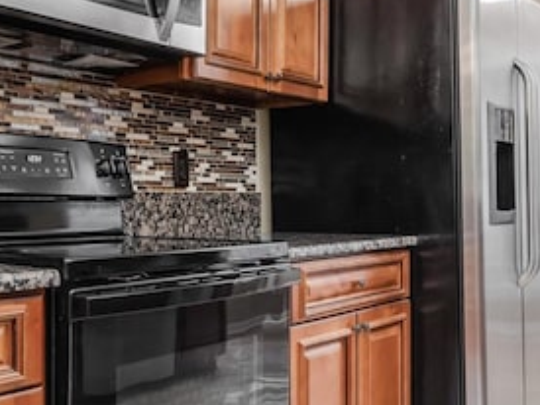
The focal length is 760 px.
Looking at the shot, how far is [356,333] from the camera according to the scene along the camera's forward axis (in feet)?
7.93

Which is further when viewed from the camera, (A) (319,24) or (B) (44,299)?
(A) (319,24)

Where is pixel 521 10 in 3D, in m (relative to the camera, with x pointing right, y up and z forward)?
(0.91, 0.71, 3.02)

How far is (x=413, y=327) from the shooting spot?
2763mm

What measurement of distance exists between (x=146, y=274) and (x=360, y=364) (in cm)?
111

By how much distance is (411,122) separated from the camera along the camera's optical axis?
2.76 meters

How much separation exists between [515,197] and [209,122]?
1.12 m

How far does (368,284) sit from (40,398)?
1351mm

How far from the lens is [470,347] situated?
8.77ft

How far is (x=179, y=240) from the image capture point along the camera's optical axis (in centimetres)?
202

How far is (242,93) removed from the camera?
8.64 ft

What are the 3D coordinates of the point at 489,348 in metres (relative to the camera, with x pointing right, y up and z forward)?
(0.71, -0.48, 2.71)

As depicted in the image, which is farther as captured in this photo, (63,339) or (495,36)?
(495,36)

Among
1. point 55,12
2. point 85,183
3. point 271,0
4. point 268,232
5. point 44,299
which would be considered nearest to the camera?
point 44,299

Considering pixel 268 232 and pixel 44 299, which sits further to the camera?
pixel 268 232

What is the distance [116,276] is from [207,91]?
126 cm

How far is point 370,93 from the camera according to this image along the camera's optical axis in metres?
2.84

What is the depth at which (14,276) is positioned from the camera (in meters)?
1.29

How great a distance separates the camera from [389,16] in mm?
2800

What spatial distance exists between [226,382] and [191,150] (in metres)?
1.11

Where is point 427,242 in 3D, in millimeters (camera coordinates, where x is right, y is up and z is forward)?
(520, -135, 2734)

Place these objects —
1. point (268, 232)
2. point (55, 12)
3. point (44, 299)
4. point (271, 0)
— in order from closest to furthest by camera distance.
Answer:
point (44, 299) < point (55, 12) < point (271, 0) < point (268, 232)

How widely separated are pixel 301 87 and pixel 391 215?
550 mm
